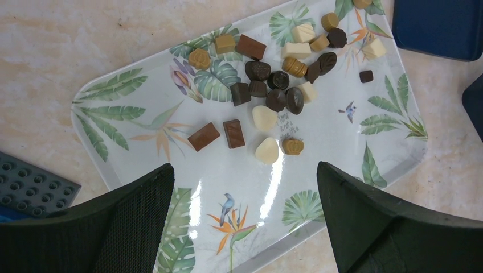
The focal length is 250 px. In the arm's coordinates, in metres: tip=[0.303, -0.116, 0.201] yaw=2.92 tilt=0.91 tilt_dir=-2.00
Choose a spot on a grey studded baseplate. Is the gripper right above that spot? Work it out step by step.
Grey studded baseplate: at (29, 190)
Going straight down, the gripper lands at: (210, 153)
Offset right in the image: about -0.201 m
Offset up in the image: about -0.039 m
Image right, in the arm's axes = (cos(yaw), sin(yaw)) = (cos(2.92), sin(2.92)) = (-0.976, 0.220)
Image up, in the arm's axes = (-sin(yaw), cos(yaw)) = (-0.220, -0.976)
Move = offset right * image right + offset up * image up = -0.201 * (-0.976, 0.220) + (-0.039) * (-0.220, -0.976) = (0.205, -0.006) m
New position = tip + move = (0.303, -0.116) + (0.205, -0.006) = (0.508, -0.122) m
Length of the move = sqrt(0.205^2 + (-0.006)^2) = 0.205 m
Lined up (within 0.02 m)? 0.205 >= 0.02, so no
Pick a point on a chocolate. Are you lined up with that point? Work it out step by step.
Chocolate: at (277, 85)
Going straight down, the gripper lands at: (210, 153)
Offset right in the image: about 0.086 m
Offset up in the image: about 0.090 m
Image right, in the arm's axes = (cos(yaw), sin(yaw)) = (cos(2.92), sin(2.92)) = (-0.976, 0.220)
Image up, in the arm's axes = (-sin(yaw), cos(yaw)) = (-0.220, -0.976)
Move = offset right * image right + offset up * image up = 0.086 * (-0.976, 0.220) + 0.090 * (-0.220, -0.976) = (-0.104, -0.069) m
New position = tip + move = (0.303, -0.116) + (-0.104, -0.069) = (0.199, -0.185) m
Length of the move = sqrt((-0.104)^2 + (-0.069)^2) = 0.125 m
Lined up (within 0.02 m)? 0.125 >= 0.02, so no
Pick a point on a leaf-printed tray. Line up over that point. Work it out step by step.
Leaf-printed tray: at (342, 148)
Going straight down, the gripper lands at: (210, 153)
Offset right in the image: about 0.198 m
Offset up in the image: about 0.006 m
Image right, in the arm's axes = (cos(yaw), sin(yaw)) = (cos(2.92), sin(2.92)) = (-0.976, 0.220)
Image up, in the arm's axes = (-sin(yaw), cos(yaw)) = (-0.220, -0.976)
Move = offset right * image right + offset up * image up = 0.198 * (-0.976, 0.220) + 0.006 * (-0.220, -0.976) = (-0.195, 0.038) m
New position = tip + move = (0.303, -0.116) + (-0.195, 0.038) = (0.108, -0.078) m
Length of the move = sqrt((-0.195)^2 + 0.038^2) = 0.199 m
Lined up to begin with (within 0.02 m)? 0.199 >= 0.02, so no
